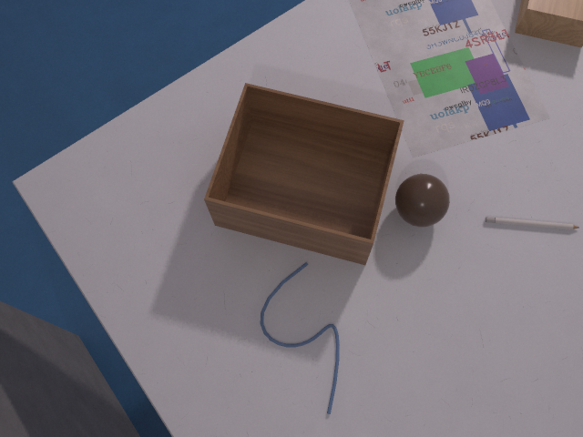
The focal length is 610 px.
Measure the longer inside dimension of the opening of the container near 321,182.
0.20m
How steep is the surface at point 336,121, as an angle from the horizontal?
90 deg
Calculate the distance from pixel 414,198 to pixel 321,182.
0.14m
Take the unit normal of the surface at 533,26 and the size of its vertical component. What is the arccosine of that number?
90 deg
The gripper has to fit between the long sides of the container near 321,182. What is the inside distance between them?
0.16m
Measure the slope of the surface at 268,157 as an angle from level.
0 deg
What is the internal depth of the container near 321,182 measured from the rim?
0.09m
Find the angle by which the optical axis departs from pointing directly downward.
20 deg
